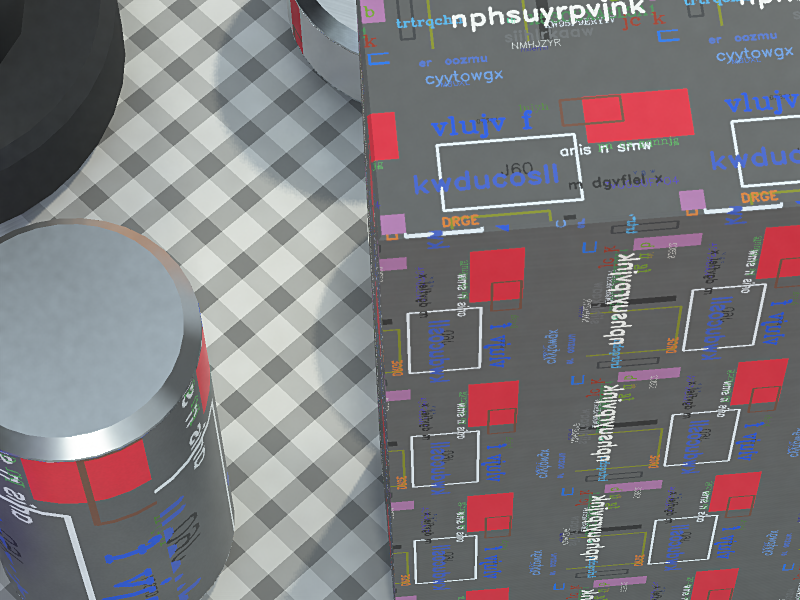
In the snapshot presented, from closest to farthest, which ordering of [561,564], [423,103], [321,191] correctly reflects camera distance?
[423,103], [561,564], [321,191]

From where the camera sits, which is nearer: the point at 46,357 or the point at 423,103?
the point at 423,103

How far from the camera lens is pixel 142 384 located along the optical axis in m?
0.65

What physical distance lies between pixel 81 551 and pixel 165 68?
197 mm

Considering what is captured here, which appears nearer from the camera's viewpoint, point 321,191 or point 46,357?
point 46,357

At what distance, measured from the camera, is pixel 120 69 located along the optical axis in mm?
829

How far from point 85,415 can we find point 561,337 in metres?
0.12

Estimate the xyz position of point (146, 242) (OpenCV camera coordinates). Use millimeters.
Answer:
(-62, -14, 675)

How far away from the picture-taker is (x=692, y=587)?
73.2 cm

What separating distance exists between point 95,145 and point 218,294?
0.202ft

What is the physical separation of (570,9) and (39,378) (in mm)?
165

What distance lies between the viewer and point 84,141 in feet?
2.67

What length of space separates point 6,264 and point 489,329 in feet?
0.46

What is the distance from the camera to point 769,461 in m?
0.66

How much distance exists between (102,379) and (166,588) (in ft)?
0.32

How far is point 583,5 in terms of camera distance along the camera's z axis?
57.8 cm

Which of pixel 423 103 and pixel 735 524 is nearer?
pixel 423 103

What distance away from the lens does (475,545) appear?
0.69 meters

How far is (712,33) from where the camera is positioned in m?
0.57

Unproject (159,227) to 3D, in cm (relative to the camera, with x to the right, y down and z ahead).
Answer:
(-7.1, -2.1, 81.5)

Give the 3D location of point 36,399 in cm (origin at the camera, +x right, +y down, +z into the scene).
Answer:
(-8.6, 2.4, 65.3)

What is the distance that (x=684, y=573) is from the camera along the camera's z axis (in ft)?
2.37

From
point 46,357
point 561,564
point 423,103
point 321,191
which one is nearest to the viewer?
point 423,103
